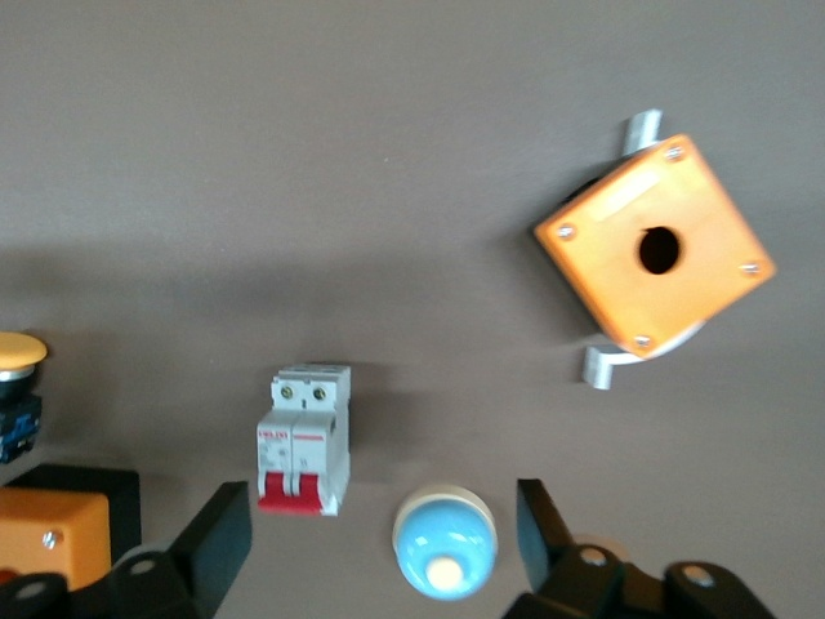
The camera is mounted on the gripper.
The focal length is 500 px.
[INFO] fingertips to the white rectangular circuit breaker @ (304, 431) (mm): 95
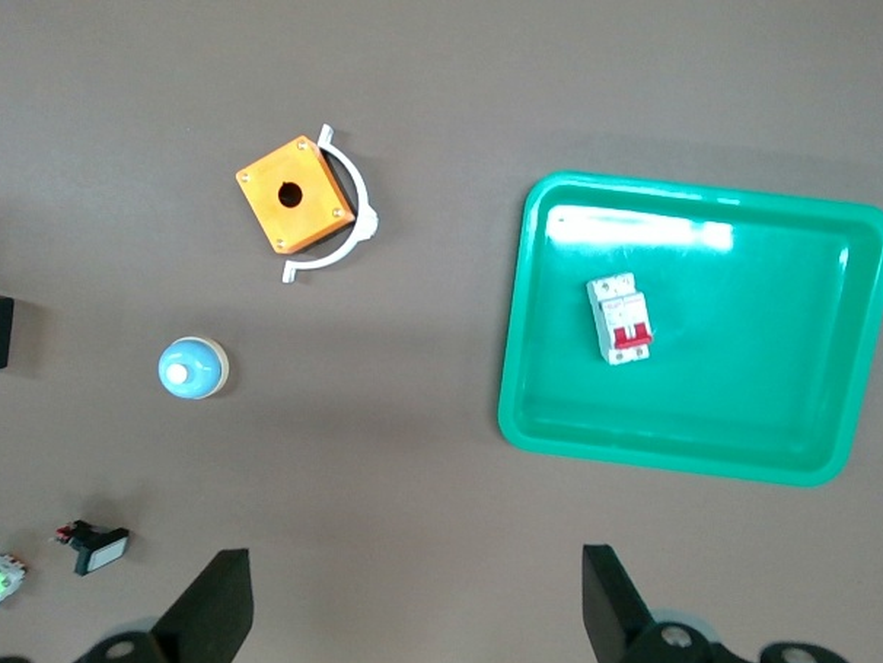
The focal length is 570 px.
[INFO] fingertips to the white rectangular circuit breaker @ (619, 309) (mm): 360
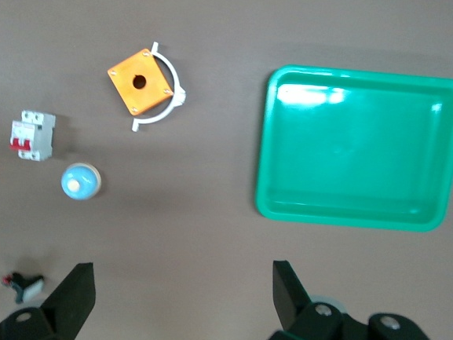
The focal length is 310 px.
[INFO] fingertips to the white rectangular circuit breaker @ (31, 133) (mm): 413
